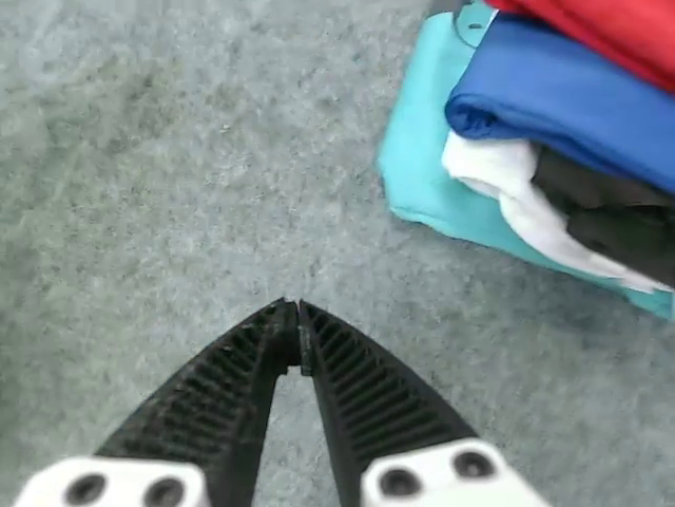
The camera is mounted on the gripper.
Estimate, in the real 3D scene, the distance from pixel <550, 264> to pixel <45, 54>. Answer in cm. 23.7
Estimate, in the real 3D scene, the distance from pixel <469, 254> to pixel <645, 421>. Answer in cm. 10.7
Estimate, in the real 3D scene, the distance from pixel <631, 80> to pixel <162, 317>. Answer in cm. 18.1
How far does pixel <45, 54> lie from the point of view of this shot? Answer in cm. 20.8
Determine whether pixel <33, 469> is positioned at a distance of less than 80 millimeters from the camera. No
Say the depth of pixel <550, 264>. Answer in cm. 20.9
